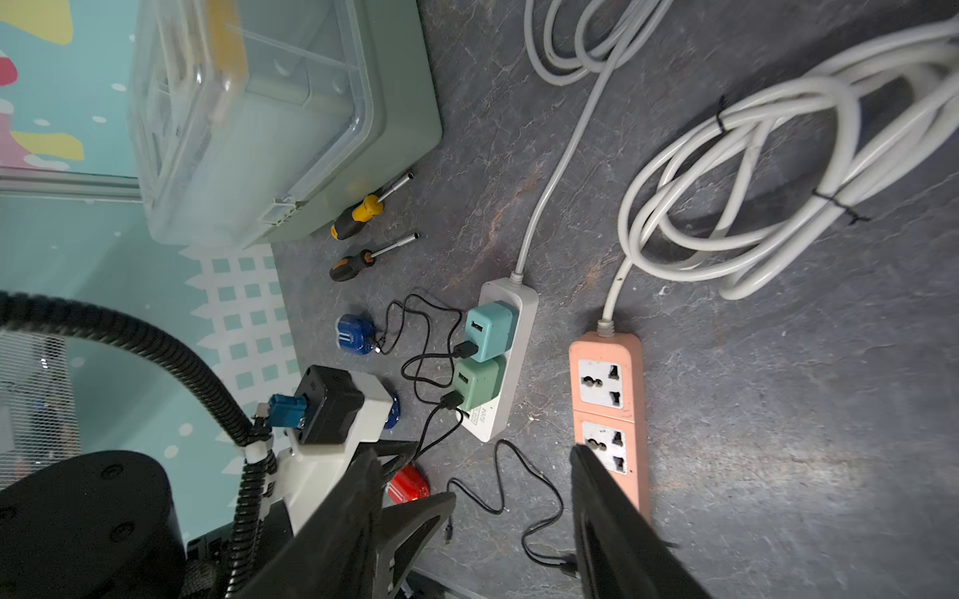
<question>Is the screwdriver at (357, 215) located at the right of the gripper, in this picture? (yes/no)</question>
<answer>No</answer>
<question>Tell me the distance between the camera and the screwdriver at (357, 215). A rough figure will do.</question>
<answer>47 cm</answer>
